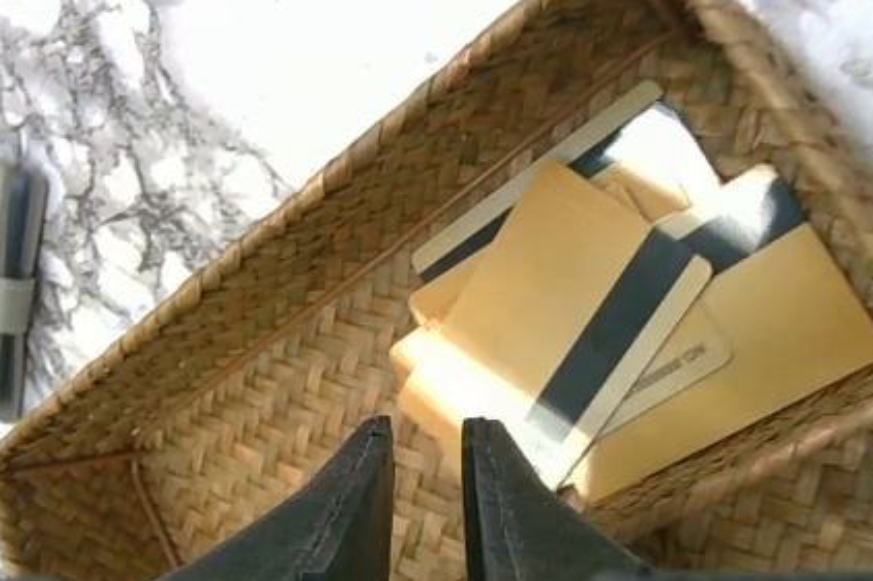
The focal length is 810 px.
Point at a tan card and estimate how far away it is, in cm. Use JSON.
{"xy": [578, 292], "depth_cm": 21.7}
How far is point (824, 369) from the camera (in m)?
0.189
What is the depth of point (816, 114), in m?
0.143
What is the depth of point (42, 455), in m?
0.259
